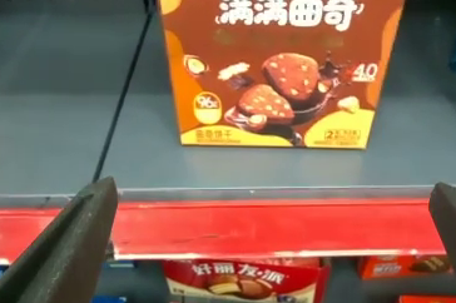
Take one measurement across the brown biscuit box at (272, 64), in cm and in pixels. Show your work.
Real size ≈ 13.2 cm
Edges: (169, 64), (386, 64)
Size in the image = 386 − 169 = 217 px
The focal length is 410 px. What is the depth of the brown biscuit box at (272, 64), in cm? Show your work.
Depth = focal length × real size ÷ size in the image = 410 × 13.2 ÷ 217 = 24.9 cm
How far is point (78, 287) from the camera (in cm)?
9.3
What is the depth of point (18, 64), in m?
0.379
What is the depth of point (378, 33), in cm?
23.1
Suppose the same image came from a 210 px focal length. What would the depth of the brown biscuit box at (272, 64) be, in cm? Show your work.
Depth = focal length × real size ÷ size in the image = 210 × 13.2 ÷ 217 = 12.8 cm
